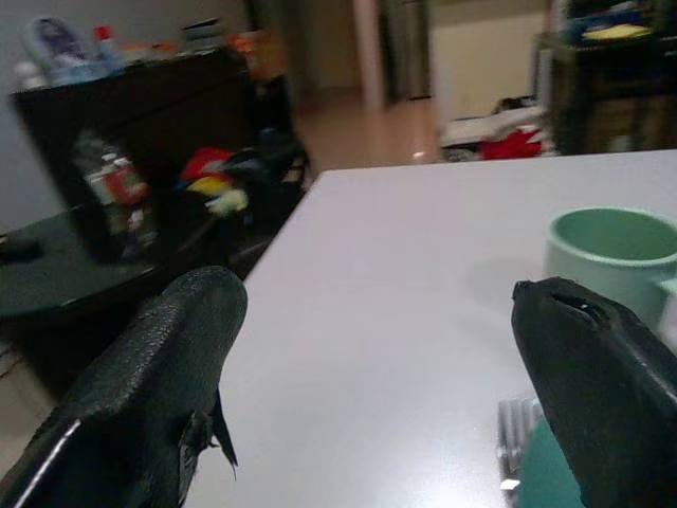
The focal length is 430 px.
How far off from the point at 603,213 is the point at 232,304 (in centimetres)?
30.3

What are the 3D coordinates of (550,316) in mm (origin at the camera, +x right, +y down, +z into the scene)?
(41, 13, 83)

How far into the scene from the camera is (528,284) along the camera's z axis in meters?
0.095

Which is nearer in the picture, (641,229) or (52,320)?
(641,229)

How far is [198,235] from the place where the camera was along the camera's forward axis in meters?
1.128

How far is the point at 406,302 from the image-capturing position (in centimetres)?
38.8

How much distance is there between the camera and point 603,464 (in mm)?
69

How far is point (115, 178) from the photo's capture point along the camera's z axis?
1.360m

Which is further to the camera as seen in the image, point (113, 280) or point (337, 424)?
point (113, 280)

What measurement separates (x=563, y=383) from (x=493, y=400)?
0.742 ft

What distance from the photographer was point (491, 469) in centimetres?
24.8

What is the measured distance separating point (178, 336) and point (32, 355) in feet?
3.878

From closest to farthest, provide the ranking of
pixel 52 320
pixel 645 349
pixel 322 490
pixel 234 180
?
pixel 645 349 → pixel 322 490 → pixel 52 320 → pixel 234 180

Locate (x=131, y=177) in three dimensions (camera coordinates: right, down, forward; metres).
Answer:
(-0.682, -0.244, 1.387)

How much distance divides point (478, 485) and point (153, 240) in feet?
3.529

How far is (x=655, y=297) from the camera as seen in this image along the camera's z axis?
26.2 centimetres

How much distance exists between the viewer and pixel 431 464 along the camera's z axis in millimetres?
256

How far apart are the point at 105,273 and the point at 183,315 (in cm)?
108.5

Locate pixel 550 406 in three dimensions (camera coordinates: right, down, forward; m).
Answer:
(0.042, 0.031, 0.085)

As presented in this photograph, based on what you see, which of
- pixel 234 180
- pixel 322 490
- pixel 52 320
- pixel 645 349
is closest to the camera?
pixel 645 349

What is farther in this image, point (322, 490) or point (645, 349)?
point (322, 490)

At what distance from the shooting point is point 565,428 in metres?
0.080

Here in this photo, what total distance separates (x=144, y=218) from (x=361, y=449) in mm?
1176
